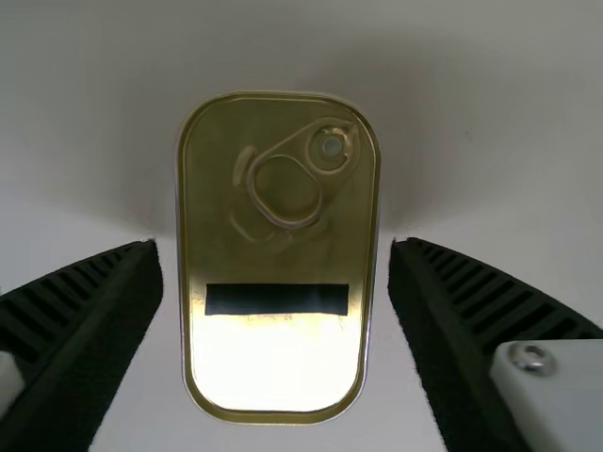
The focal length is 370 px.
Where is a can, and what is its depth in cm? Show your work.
Pixel: (279, 167)
Opposite edges: (278, 92), (278, 423)
Size in the image = 423 − 92 = 331 px
Real size ≈ 10.2 cm
Distance from the camera = focal length × real size / size in the image = 370 × 10.2 / 331 = 11.4 cm
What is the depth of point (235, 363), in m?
0.12
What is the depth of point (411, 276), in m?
0.10
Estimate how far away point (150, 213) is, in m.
0.15
